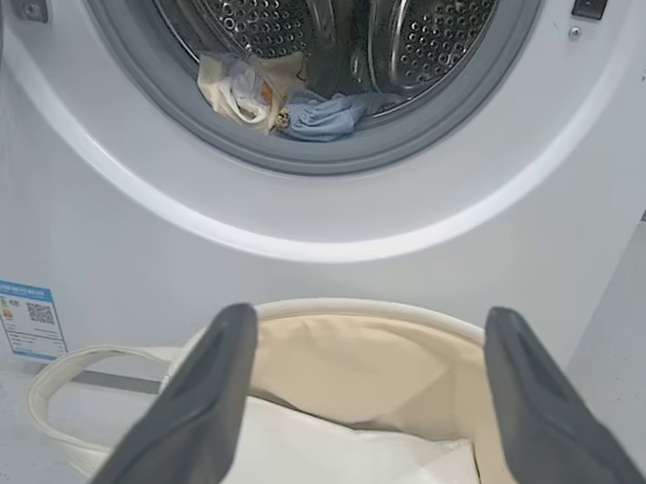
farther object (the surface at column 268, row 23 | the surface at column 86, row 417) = The surface at column 268, row 23.
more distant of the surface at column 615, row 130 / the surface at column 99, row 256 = The surface at column 99, row 256.
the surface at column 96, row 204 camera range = 53.2 cm.
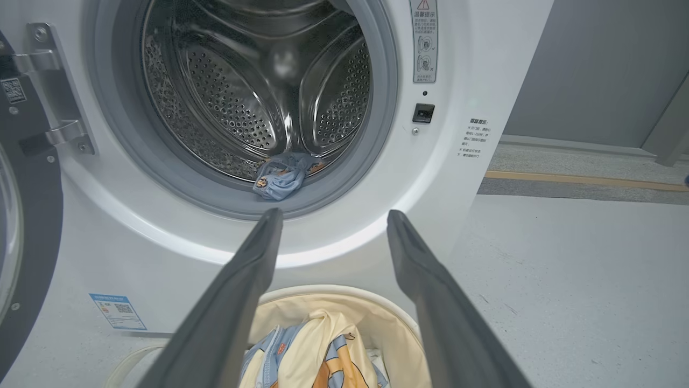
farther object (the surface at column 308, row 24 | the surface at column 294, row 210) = The surface at column 308, row 24.
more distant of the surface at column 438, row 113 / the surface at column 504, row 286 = The surface at column 504, row 286.
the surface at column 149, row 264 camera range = 39.8 cm.
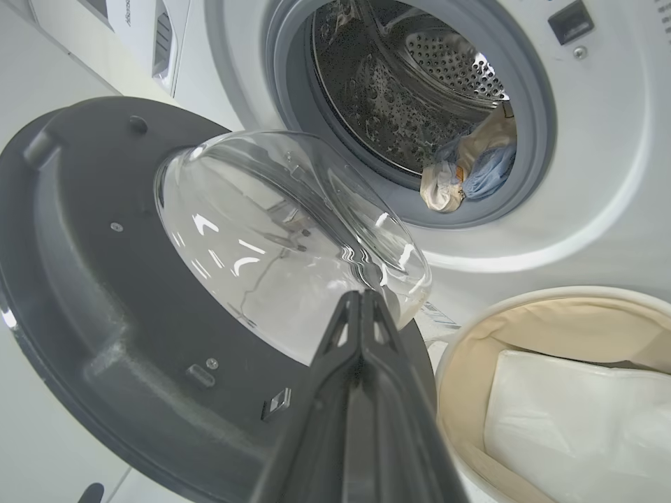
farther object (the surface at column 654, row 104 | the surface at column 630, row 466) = The surface at column 630, row 466.
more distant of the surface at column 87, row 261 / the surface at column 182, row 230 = The surface at column 182, row 230.
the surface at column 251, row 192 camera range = 28.6 cm.
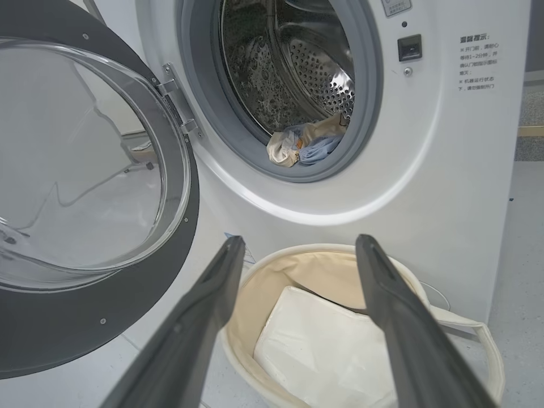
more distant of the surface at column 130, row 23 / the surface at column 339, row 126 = The surface at column 339, row 126.
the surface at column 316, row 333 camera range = 48.5 cm.
